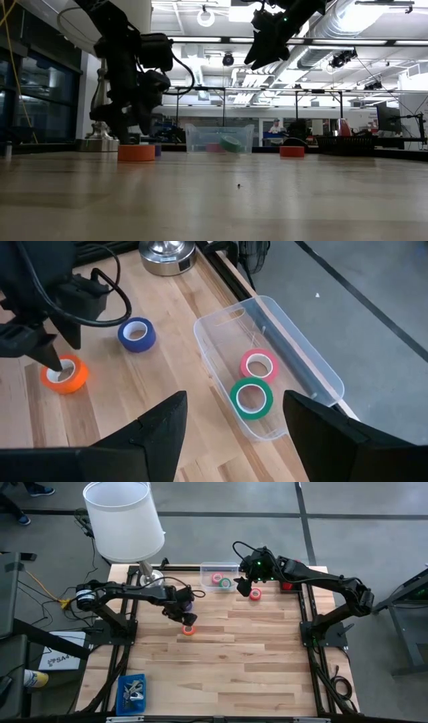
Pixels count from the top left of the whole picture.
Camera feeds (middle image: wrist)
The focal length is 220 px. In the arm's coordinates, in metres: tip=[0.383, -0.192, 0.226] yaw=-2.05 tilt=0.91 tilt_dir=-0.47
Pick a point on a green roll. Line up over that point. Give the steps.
Green roll: at (252, 396)
Spot straight below the gripper: (227, 460)
Error right in the picture ≈ 0.038 m
Error up in the picture ≈ 0.086 m
Picture right, in the arm's axes = (cos(yaw), sin(yaw)) = (cos(-2.05), sin(-2.05)) = (-0.461, -0.887)
Picture up, in the arm's axes = (-sin(yaw), cos(yaw)) = (0.887, -0.461)
Move = error right × picture right + error up × picture up = 0.038 × (-0.461, -0.887) + 0.086 × (0.887, -0.461) = (0.059, -0.073) m
New position = tip + move = (0.383, -0.192) + (0.059, -0.073) = (0.442, -0.265) m
Distance to move = √(0.059² + (-0.073)²) = 0.094 m
Lined up before the move (within 0.02 m)? 0.094 ≥ 0.02, so no
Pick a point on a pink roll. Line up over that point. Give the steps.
Pink roll: at (259, 365)
Spot straight below the gripper: (227, 460)
Error right in the picture ≈ 0.055 m
Error up in the picture ≈ 0.145 m
Picture right, in the arm's axes = (cos(yaw), sin(yaw)) = (cos(-2.05), sin(-2.05)) = (-0.461, -0.887)
Picture up, in the arm's axes = (-sin(yaw), cos(yaw)) = (0.887, -0.461)
Move = error right × picture right + error up × picture up = 0.055 × (-0.461, -0.887) + 0.145 × (0.887, -0.461) = (0.103, -0.116) m
New position = tip + move = (0.383, -0.192) + (0.103, -0.116) = (0.486, -0.308) m
Distance to move = √(0.103² + (-0.116)²) = 0.155 m
Lined up before the move (within 0.02 m)? 0.155 ≥ 0.02, so no
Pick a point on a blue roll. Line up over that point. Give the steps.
Blue roll: at (137, 335)
Spot straight below the gripper: (227, 460)
Error right in the picture ≈ -0.165 m
Error up in the picture ≈ 0.211 m
Picture right, in the arm's axes = (cos(yaw), sin(yaw)) = (cos(-2.05), sin(-2.05)) = (-0.461, -0.887)
Picture up, in the arm's axes = (-sin(yaw), cos(yaw)) = (0.887, -0.461)
Move = error right × picture right + error up × picture up = -0.165 × (-0.461, -0.887) + 0.211 × (0.887, -0.461) = (0.263, 0.049) m
New position = tip + move = (0.383, -0.192) + (0.263, 0.049) = (0.646, -0.143) m
Distance to move = √(0.263² + 0.049²) = 0.268 m
Lined up before the move (within 0.02 m)? 0.268 ≥ 0.02, so no
